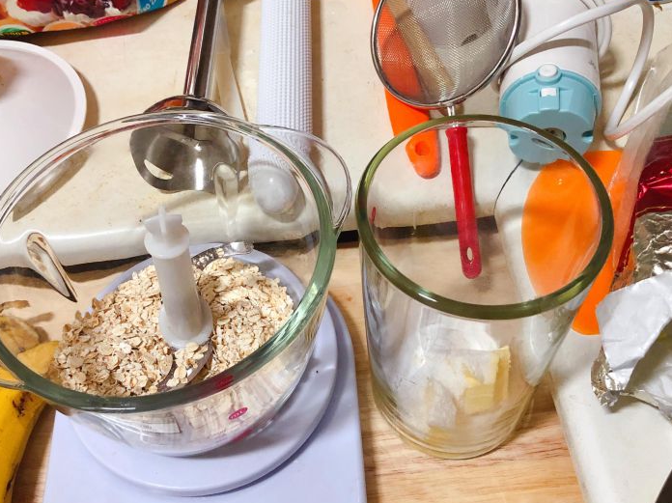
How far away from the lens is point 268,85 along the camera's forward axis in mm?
569

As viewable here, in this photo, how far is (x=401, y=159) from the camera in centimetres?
50

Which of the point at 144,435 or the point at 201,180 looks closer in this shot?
the point at 144,435

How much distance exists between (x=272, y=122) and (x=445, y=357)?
23 centimetres

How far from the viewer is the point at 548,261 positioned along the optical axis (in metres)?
0.48

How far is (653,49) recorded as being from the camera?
617mm

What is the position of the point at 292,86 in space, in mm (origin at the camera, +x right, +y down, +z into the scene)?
(-35, -131, 569)

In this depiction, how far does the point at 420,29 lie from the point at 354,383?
318mm

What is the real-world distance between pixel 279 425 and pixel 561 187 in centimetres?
25

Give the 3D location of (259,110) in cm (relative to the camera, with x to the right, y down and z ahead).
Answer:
(-6, -11, 56)

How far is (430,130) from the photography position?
1.58 feet

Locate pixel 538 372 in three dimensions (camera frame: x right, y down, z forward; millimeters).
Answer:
(119, 71, 430)

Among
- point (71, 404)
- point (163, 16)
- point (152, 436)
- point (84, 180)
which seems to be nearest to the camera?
point (71, 404)

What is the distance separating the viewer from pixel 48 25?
0.63 meters

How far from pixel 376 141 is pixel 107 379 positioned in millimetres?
279

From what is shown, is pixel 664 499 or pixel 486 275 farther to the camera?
pixel 486 275

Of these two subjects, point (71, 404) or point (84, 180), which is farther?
point (84, 180)

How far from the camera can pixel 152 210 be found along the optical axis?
1.75 ft

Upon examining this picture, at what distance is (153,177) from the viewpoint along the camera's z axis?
1.71 feet

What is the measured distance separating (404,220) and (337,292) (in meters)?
0.08

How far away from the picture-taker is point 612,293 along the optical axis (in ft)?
1.40

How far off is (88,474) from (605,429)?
1.04 ft

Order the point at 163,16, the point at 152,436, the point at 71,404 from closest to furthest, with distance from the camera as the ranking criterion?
1. the point at 71,404
2. the point at 152,436
3. the point at 163,16
